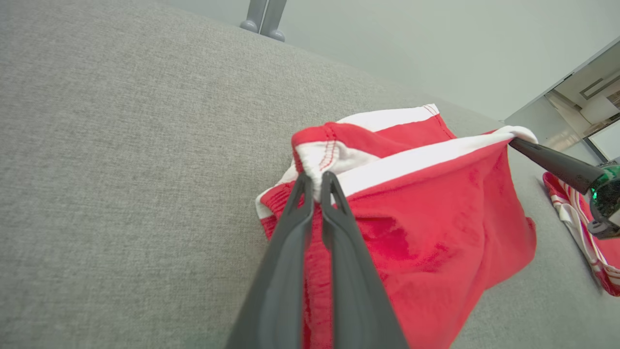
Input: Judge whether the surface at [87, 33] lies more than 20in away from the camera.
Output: no
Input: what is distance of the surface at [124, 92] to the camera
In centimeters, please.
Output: 16cm, roughly.
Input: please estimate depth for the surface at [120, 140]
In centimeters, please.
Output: The depth is 14cm.
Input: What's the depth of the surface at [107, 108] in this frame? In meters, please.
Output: Its depth is about 0.15m.
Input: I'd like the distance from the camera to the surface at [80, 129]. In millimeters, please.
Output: 132mm, roughly.
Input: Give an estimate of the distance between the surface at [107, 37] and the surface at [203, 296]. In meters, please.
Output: About 0.21m, straight-line.
